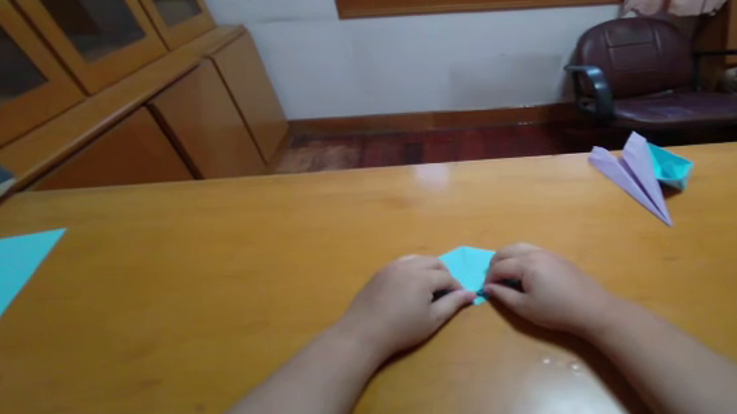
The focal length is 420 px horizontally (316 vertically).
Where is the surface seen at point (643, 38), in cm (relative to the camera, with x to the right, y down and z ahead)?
(109.4, -88.0, 136.9)

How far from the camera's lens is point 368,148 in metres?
1.975

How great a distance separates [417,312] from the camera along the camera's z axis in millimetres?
393

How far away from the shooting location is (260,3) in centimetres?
155.4

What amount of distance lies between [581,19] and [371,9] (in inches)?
34.14

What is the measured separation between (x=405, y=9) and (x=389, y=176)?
4.128 feet

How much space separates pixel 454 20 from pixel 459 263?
1.488 m

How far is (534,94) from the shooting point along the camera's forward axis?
1753mm

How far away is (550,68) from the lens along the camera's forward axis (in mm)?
1561

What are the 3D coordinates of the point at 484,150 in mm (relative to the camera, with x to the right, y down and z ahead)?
(537, -343, 1862)

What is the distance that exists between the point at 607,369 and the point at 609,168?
0.343 m

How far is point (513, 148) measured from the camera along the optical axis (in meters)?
1.814

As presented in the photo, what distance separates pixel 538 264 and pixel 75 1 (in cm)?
199.3

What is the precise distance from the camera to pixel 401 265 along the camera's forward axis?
0.424m

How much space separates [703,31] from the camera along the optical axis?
4.348 ft

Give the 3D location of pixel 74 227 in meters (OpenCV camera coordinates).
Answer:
(-0.391, 0.026, 0.662)

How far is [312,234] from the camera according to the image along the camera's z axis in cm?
58.8
